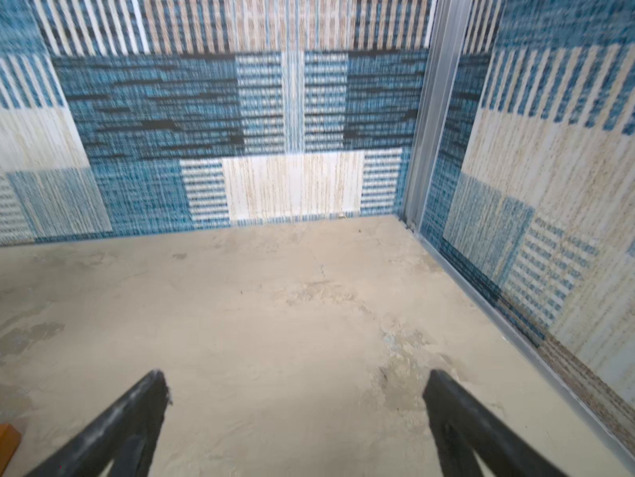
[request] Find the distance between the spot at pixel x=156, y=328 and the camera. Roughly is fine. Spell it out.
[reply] Two hundred eighty-one millimetres.
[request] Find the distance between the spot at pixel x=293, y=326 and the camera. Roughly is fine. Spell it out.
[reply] Two hundred ninety-three millimetres.
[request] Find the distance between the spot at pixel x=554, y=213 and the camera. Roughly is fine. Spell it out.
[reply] Three hundred four millimetres.
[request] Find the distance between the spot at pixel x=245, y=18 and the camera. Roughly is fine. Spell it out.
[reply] Three hundred sixty-seven millimetres.
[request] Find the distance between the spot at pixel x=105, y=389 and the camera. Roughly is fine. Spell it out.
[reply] Two hundred twenty-six millimetres.
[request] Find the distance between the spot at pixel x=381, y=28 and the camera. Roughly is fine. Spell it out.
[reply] Four hundred six millimetres.
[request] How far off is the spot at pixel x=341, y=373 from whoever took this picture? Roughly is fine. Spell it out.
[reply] Two hundred fifty-two millimetres.
